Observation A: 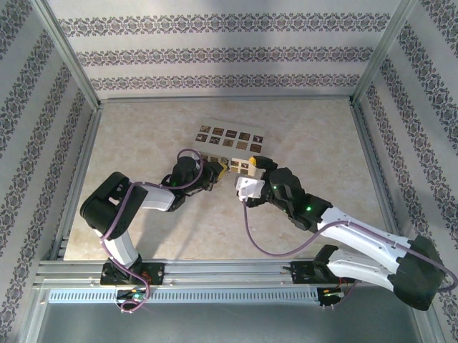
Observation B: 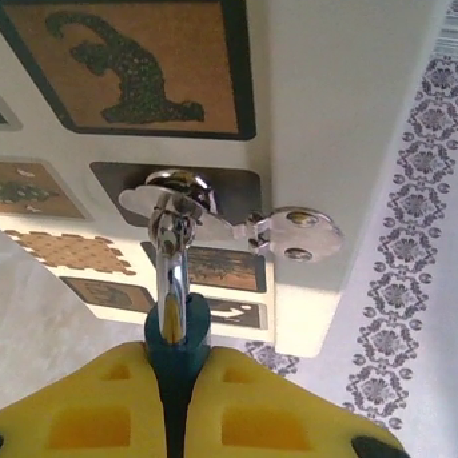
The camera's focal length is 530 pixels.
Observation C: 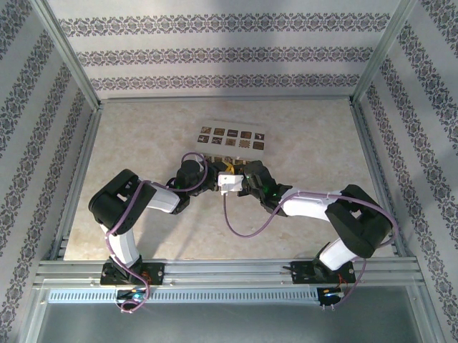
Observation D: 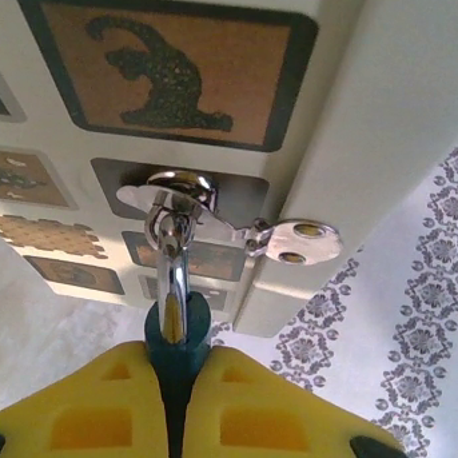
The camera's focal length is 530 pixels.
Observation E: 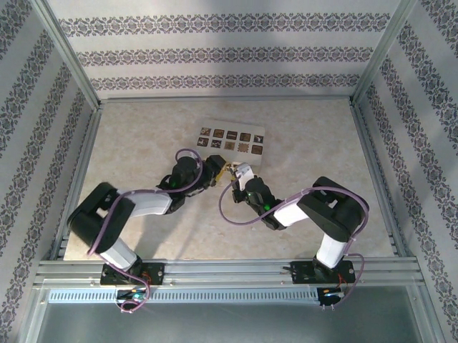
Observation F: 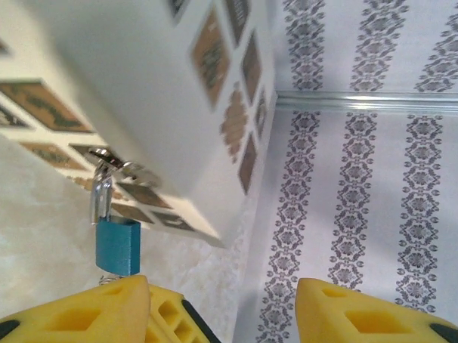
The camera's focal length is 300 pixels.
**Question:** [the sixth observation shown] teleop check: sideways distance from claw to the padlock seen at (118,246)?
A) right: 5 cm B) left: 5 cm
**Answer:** B

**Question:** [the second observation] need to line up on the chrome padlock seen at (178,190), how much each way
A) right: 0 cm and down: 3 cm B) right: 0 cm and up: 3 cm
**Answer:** B

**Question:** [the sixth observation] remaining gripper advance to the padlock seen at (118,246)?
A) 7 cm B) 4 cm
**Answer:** B

